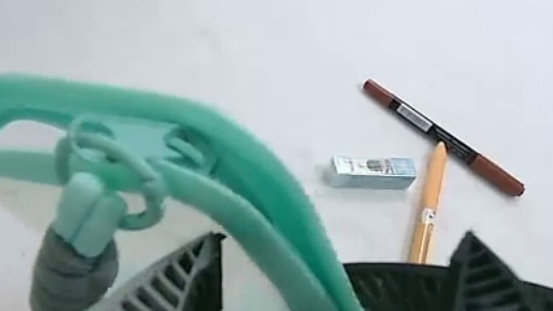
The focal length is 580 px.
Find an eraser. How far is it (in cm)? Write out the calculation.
Location: (349, 171)
Edges: (327, 171), (416, 173)
Size in the image = sqrt((416 - 327)**2 + (173 - 171)**2) = 89 px
Real size ~ 5.6 cm
Depth = focal length * real size / size in the image = 580 * 5.6 / 89 = 36.5 cm
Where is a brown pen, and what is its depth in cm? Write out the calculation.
Location: (479, 163)
Edges: (364, 83), (521, 193)
Size in the image = sqrt((521 - 364)**2 + (193 - 83)**2) = 192 px
Real size ~ 13.0 cm
Depth = focal length * real size / size in the image = 580 * 13.0 / 192 = 39.3 cm
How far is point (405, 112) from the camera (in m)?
0.420
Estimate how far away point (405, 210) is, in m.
0.377
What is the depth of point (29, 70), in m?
0.401
